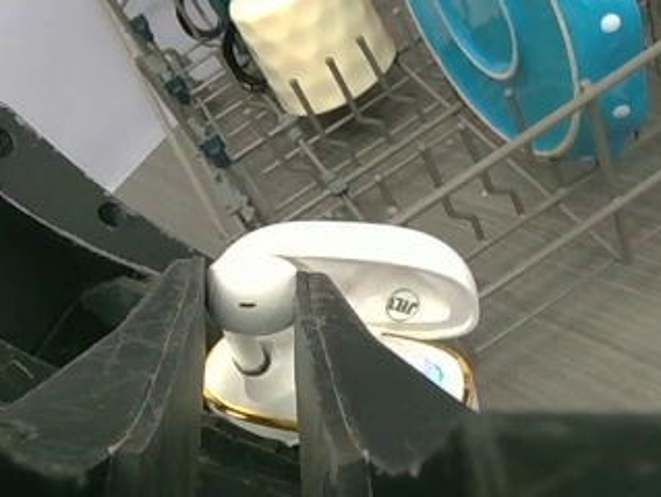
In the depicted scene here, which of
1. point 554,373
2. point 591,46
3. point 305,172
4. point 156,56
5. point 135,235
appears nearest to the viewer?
point 135,235

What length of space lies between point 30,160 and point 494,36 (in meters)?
0.282

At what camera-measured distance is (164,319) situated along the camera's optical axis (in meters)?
0.115

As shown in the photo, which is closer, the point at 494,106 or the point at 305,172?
the point at 494,106

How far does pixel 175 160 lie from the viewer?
2.130 feet

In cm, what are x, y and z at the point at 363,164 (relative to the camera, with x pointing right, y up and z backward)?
(2.0, 5.2, -50.6)

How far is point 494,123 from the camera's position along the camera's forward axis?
46.2 centimetres

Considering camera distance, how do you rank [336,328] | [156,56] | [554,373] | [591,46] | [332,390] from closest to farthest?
[332,390] → [336,328] → [591,46] → [554,373] → [156,56]

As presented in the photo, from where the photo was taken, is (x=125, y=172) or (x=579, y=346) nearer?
(x=579, y=346)

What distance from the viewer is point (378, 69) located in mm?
528

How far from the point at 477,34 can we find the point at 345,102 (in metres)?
0.129

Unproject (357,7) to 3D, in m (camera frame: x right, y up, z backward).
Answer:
(0.017, 0.155, -0.514)

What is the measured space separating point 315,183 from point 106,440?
1.435 feet

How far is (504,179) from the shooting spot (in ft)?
1.675

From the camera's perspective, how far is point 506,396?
0.428 metres

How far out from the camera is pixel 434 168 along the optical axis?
51.4cm

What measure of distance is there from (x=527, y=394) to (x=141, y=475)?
1.262ft

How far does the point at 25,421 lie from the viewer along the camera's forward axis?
0.260 feet

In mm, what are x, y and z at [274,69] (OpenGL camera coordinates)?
(-37, 118, -525)

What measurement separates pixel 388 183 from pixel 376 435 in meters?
0.463

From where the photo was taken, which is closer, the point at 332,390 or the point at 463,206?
the point at 332,390

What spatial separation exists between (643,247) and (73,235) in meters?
0.351

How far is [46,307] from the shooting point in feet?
0.632
